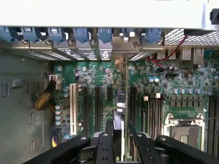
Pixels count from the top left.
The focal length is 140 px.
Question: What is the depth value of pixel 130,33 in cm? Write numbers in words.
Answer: twelve centimetres

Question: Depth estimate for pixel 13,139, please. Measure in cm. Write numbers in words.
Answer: fourteen centimetres

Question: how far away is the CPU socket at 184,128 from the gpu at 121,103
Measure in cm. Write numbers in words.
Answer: sixteen centimetres

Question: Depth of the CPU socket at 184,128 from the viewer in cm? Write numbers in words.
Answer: twenty-four centimetres

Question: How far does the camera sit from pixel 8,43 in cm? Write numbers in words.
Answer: twelve centimetres

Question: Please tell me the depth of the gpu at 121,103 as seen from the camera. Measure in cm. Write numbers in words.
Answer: fifteen centimetres

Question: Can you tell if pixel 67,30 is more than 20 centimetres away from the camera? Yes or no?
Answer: no

